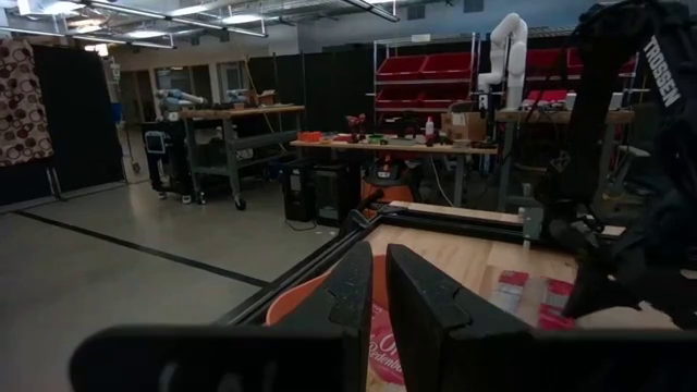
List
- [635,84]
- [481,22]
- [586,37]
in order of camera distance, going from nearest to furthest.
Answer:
[586,37], [635,84], [481,22]

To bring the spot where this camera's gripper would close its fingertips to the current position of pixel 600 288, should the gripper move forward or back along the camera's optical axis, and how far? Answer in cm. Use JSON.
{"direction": "forward", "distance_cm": 31.9}

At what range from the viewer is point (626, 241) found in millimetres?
415

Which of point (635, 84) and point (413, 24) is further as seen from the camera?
point (413, 24)

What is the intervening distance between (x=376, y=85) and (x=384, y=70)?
0.577 feet

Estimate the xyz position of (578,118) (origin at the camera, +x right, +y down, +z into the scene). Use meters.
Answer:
(0.377, -0.134, 0.578)

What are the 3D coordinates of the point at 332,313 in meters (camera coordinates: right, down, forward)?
(-0.003, 0.020, 0.063)

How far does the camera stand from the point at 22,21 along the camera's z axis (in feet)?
13.834

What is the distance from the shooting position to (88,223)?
119.65 inches

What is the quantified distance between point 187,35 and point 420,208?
17.619 ft

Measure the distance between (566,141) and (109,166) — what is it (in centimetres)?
447.3

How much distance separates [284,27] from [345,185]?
3.333 meters

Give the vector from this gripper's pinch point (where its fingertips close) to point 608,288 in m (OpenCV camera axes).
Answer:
(0.304, 0.089, 0.316)

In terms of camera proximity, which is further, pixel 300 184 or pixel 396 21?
pixel 396 21

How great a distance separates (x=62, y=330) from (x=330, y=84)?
328.3 centimetres

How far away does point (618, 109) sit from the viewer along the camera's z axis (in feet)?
6.669

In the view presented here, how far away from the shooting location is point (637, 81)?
8.970 feet

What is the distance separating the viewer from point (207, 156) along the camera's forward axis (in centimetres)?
354.7

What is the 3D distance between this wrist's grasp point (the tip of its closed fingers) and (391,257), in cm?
1.6

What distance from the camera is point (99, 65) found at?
366.3cm

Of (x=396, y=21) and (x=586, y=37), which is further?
(x=396, y=21)

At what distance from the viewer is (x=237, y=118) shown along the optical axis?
140.48 inches

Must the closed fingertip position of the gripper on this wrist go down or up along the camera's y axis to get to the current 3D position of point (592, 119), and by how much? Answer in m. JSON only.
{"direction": "up", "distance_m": 0.148}

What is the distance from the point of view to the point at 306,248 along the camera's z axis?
2511 millimetres

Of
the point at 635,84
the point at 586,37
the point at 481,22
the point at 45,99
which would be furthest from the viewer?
the point at 481,22

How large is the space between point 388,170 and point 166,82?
392.5 centimetres

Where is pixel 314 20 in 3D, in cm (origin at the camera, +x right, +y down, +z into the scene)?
(-51.6, -252.2, 493.9)
